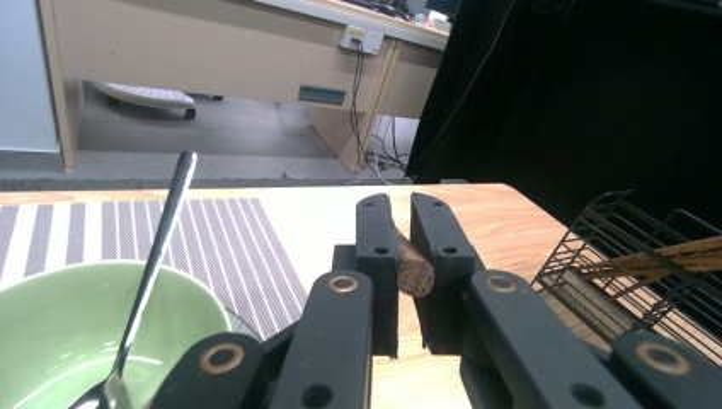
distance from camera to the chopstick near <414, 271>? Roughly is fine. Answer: 0.08 metres
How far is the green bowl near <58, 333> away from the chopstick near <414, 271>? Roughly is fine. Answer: 0.21 metres
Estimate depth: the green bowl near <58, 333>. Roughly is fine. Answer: 0.20 metres
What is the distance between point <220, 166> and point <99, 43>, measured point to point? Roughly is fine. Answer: 0.59 metres
